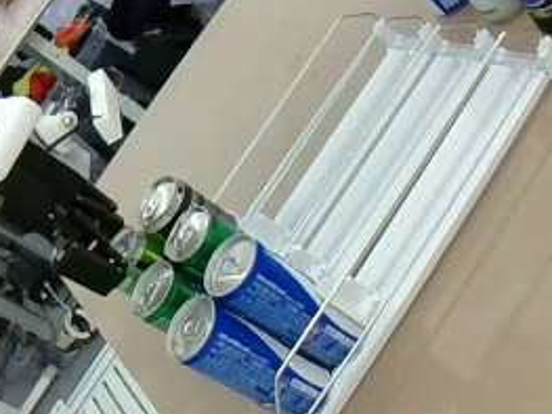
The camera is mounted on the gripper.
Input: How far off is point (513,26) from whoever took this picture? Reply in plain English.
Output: Looks like 68.9 centimetres.
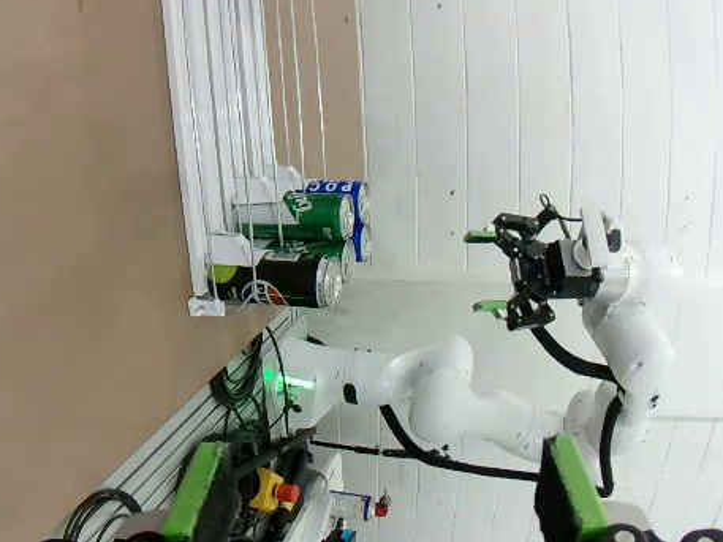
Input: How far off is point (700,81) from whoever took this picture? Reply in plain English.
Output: Looks like 170.2 centimetres.
